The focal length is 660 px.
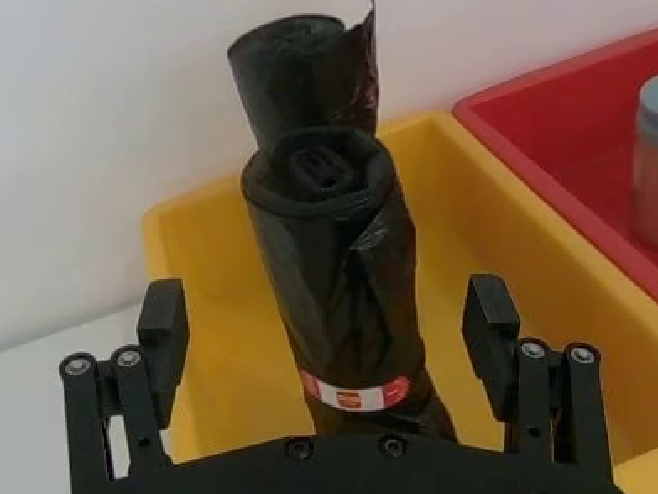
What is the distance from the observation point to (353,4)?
360 mm

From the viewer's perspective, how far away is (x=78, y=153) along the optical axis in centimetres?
33.9

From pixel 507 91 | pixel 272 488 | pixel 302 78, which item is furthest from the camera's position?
pixel 507 91

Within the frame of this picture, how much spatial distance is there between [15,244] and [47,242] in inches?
0.64

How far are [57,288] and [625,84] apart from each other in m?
0.374

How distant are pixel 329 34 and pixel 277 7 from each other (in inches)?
4.26

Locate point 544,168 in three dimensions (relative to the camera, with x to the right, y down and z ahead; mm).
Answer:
(140, -51, 429)

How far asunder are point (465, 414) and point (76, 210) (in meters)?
0.228

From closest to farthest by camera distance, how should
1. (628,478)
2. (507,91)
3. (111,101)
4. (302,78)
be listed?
1. (628,478)
2. (302,78)
3. (111,101)
4. (507,91)

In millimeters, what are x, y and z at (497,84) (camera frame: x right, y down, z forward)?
(106, -102, 414)

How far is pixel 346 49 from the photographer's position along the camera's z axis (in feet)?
0.808

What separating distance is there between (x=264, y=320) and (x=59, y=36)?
17.9cm

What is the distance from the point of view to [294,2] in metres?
0.348

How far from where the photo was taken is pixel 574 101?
418 millimetres

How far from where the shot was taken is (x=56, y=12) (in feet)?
0.995

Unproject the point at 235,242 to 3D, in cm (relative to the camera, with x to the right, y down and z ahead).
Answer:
(-5.3, -0.3, 37.5)

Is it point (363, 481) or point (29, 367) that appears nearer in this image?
point (363, 481)

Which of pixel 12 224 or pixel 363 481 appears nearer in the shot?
pixel 363 481

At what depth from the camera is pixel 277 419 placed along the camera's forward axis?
318 millimetres

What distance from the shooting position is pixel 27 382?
36.8 cm

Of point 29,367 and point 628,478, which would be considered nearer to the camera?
point 628,478

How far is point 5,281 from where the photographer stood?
36.4 centimetres

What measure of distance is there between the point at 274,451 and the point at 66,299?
308mm
